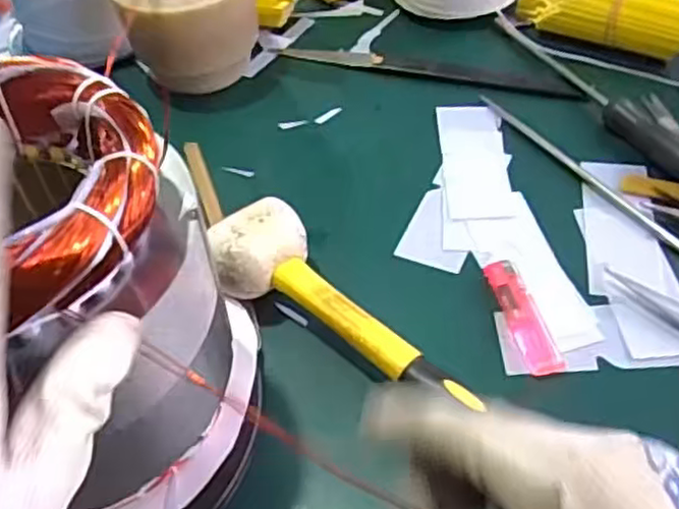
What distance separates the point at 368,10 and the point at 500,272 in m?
0.342

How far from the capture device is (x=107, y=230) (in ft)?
0.782

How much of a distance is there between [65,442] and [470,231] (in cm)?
32.7

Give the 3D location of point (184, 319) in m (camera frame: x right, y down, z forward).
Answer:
(-0.062, 0.026, 0.285)

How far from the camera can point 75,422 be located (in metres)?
0.198

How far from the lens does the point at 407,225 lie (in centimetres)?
48.2

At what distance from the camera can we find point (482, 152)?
0.520 m

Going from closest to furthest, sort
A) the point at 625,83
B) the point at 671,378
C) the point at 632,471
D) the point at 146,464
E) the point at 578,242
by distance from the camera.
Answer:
the point at 632,471 < the point at 146,464 < the point at 671,378 < the point at 578,242 < the point at 625,83

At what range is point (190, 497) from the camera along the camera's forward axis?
35.1 cm

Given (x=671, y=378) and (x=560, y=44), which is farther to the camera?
(x=560, y=44)

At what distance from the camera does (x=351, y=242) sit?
47.7cm

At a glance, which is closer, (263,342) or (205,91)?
(263,342)

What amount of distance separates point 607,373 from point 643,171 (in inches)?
6.69

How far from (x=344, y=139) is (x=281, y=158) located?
0.051 meters

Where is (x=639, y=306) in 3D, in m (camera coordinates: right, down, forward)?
(0.178, 0.031, 0.420)

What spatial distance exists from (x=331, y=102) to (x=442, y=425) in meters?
0.401

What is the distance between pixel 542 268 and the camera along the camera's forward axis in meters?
0.445

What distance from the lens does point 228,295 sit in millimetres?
422

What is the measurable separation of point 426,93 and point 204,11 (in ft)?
0.596

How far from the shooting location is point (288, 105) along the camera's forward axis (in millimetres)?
576

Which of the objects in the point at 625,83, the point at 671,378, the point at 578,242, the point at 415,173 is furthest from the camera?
the point at 625,83

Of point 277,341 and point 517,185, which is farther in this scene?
point 517,185

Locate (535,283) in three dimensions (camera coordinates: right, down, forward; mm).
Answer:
(121, 18, 438)
